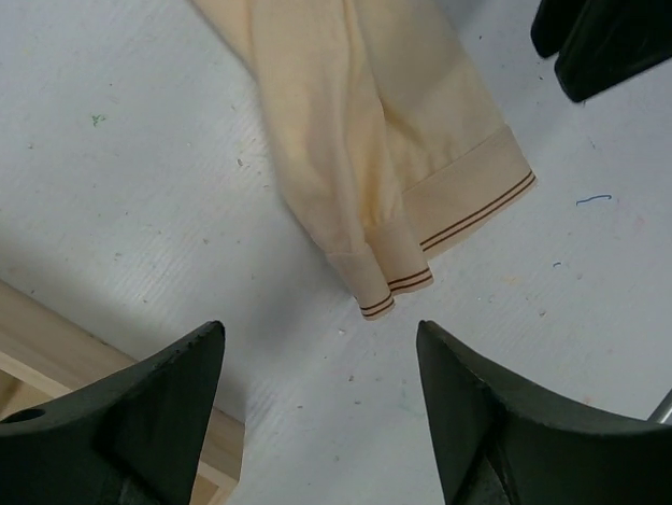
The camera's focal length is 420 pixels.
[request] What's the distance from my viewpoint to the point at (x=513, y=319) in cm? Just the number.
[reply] 24.9
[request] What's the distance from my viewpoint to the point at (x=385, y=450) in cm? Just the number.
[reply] 24.7
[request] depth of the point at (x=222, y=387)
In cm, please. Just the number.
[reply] 22.7
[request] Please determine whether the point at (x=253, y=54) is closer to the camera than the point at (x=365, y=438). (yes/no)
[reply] Yes.
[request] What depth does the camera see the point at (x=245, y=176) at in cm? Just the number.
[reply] 21.6
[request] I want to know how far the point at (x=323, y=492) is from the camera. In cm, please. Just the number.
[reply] 24.5
